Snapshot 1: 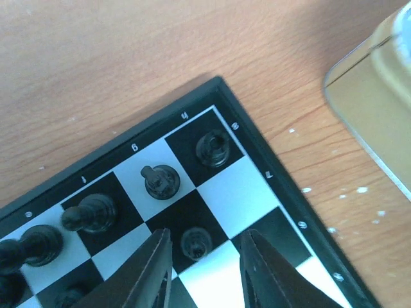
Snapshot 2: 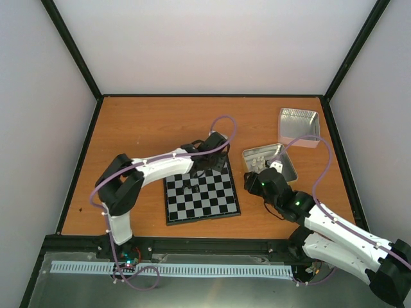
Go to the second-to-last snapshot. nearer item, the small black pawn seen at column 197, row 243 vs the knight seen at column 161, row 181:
The knight
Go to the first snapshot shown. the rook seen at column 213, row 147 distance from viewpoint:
12.8 centimetres
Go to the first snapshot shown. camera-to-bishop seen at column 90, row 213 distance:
10.8 centimetres
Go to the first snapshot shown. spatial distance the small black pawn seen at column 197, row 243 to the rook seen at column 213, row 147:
4.9 centimetres
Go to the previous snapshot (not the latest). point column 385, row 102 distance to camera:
12.2 centimetres
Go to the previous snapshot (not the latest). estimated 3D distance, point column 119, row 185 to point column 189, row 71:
8.1 centimetres
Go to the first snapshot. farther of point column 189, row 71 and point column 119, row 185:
Point column 189, row 71
